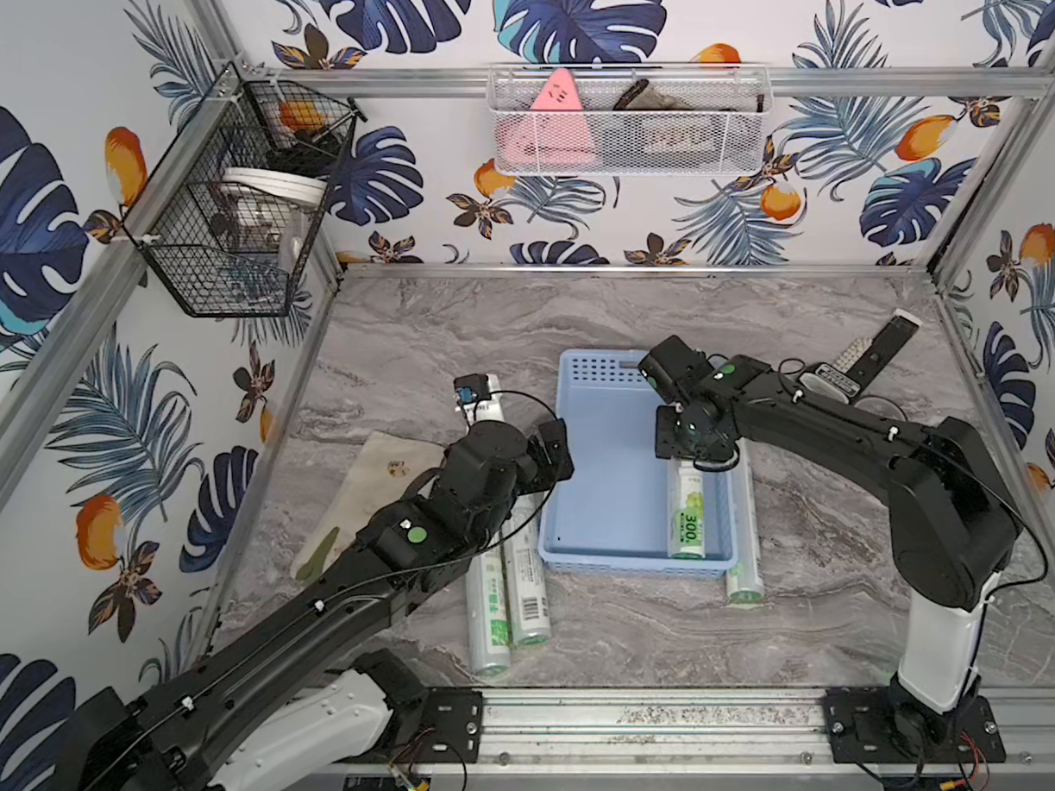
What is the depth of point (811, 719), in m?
0.772
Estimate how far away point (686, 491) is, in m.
0.847
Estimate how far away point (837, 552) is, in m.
0.897
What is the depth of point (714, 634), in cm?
82.9
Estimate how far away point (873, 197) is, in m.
1.157
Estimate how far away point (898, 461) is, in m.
0.516
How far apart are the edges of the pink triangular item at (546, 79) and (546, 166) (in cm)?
11.6
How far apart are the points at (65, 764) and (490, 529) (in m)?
0.323
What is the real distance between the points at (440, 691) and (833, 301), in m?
0.906
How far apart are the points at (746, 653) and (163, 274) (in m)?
0.839
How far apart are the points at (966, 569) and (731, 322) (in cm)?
69.9
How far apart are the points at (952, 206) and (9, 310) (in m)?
1.328
